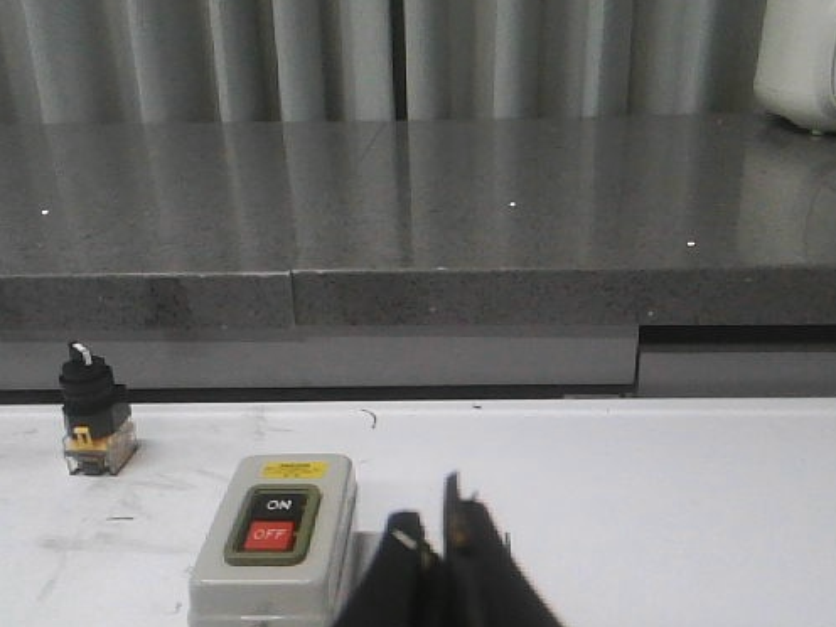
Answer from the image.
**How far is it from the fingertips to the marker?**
I'd need a view that shows the marker, and this one doesn't.

